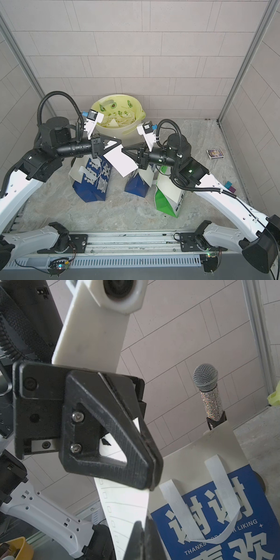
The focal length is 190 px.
From where the picture was taken, the silver-headed microphone at x=206, y=379 is about 0.379 meters away.
Judging by eye, pixel x=158, y=335 is 0.627 meters from the camera.
The extra depth of pixel x=237, y=284 over pixel x=133, y=470 is 0.507 meters.
Pixel x=231, y=329 and pixel x=206, y=509 differ in depth, and the closer of them is pixel x=206, y=509.
